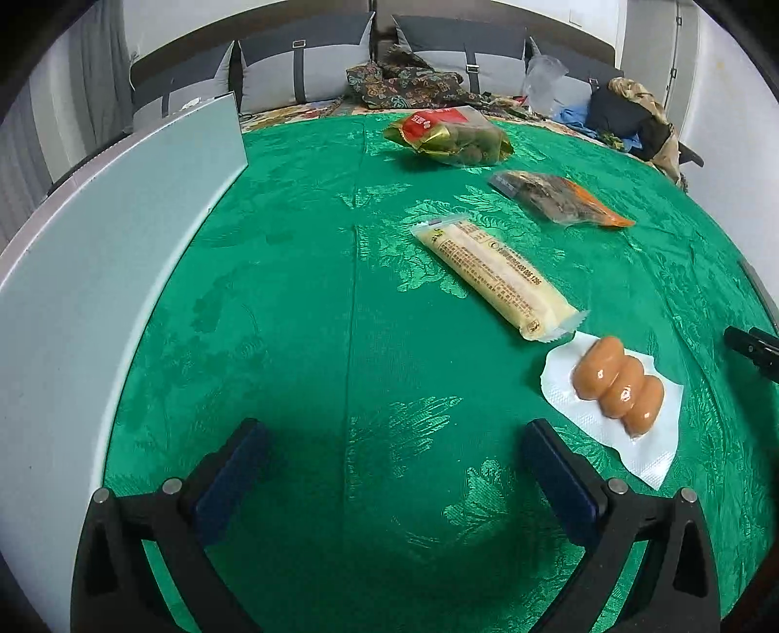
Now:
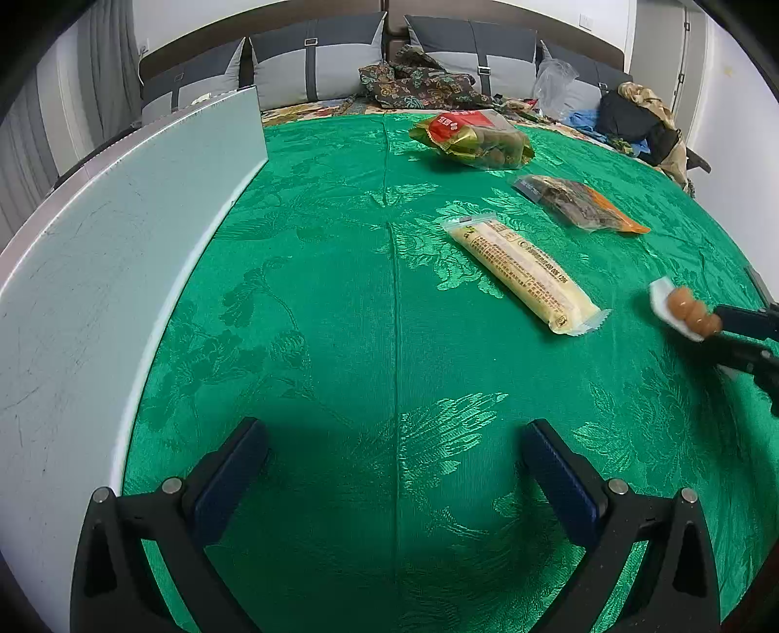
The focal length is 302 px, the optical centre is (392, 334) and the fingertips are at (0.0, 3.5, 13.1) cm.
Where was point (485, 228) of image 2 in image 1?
[454, 230]
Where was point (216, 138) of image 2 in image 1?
[193, 147]
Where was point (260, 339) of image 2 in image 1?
[225, 344]
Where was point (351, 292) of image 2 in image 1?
[313, 296]
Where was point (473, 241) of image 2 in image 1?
[441, 245]
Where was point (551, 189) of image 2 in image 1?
[527, 184]
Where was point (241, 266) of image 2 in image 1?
[212, 273]
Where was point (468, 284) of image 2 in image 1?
[429, 284]
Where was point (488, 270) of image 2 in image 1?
[454, 271]
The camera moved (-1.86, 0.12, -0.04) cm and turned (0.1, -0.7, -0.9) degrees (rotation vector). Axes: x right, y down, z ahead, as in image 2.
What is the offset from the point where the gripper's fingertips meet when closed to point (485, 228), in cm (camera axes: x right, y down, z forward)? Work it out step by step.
In image 1: (454, 230)
Lens distortion: too large to triangulate
Depth ~ 16.6 cm
Right of the camera ~ 5.6 cm
Down from the camera ~ -6.3 cm
From the fingertips = (right, down, depth) - fingertips = (5.6, -6.3, 16.6) - (0.0, 3.5, 13.1) = (5.6, -9.8, 3.5) cm
Between the fingers? no
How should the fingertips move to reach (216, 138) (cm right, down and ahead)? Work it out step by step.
In image 1: (193, 147)
Lens distortion: too large to triangulate
Depth ~ 17.2 cm
Right of the camera ~ -14.0 cm
Down from the camera ~ -15.6 cm
From the fingertips = (right, down, depth) - fingertips = (-14.0, -15.6, 17.2) - (0.0, 3.5, 13.1) = (-14.0, -19.1, 4.1) cm
Between the fingers? no
